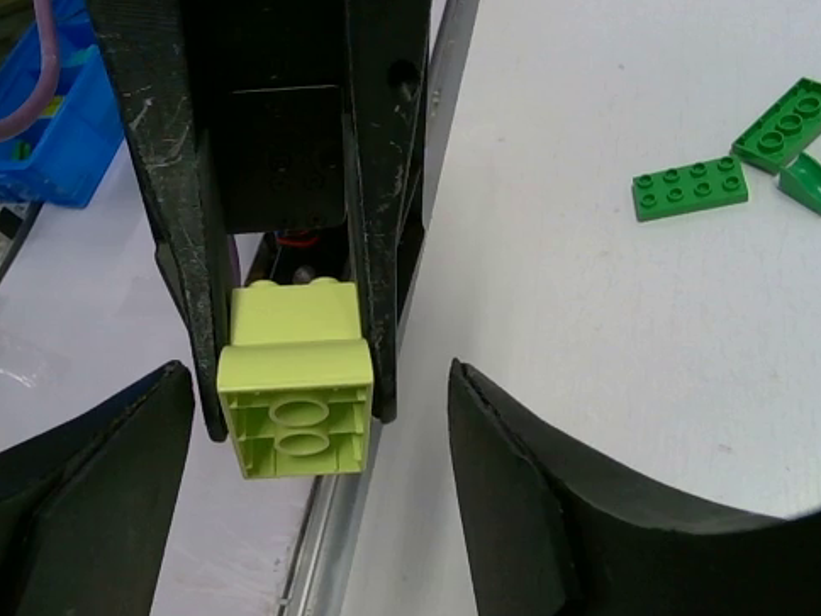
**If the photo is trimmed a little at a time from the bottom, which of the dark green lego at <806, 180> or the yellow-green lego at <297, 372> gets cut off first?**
The yellow-green lego.

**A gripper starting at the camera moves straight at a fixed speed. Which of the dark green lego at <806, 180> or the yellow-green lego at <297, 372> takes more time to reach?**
The dark green lego.

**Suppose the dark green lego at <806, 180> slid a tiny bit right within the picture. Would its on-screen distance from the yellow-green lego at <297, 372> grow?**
Yes.

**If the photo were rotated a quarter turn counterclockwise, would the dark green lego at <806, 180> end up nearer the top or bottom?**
Top.

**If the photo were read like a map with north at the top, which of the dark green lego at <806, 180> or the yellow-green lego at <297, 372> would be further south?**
The yellow-green lego.

